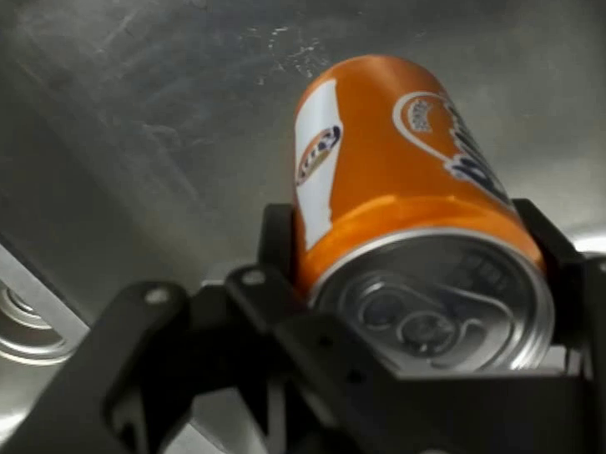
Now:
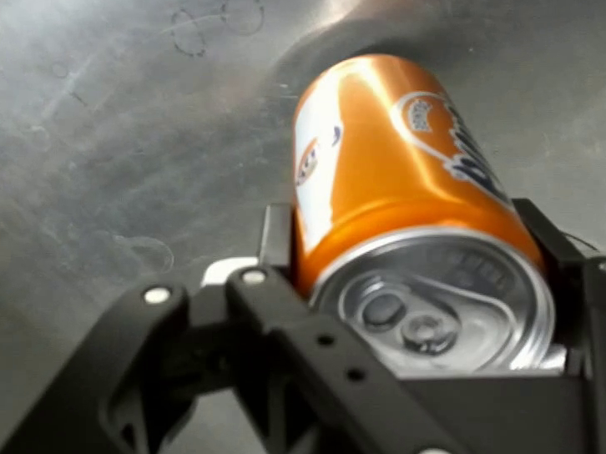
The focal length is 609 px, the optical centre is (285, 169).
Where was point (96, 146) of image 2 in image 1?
[137, 63]
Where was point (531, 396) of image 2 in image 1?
on the gripper
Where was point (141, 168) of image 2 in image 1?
[164, 78]
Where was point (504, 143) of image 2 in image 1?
hidden
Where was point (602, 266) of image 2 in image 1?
on the gripper
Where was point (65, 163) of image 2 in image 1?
[116, 74]
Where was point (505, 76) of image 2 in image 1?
[379, 27]
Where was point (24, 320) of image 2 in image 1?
[86, 173]
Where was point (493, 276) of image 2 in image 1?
moved
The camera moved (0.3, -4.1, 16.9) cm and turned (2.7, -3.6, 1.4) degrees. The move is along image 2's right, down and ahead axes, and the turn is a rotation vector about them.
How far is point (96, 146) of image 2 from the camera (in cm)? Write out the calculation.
In image 1: (137, 63)
Lens distortion: small
Without the rotation = (137, 63) rotated by (-2.7, 3.6, -1.4) degrees = (176, 97)
Shift in x = 176 - 96 = 80 px
Pixels from centre = 176 - 285 = -109 px
Depth = (focal length * move right - pixels from centre * move ahead) / shift = (609 * 0.3 - (-109) * 16.9) / 80 = (182.7 - (-1842.1)) / 80 = 2024.8 / 80 = 25.3 cm
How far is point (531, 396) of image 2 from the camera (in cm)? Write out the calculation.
In image 1: it moves with the camera, so can't triangulate
Depth by eye ~ 8.9 cm
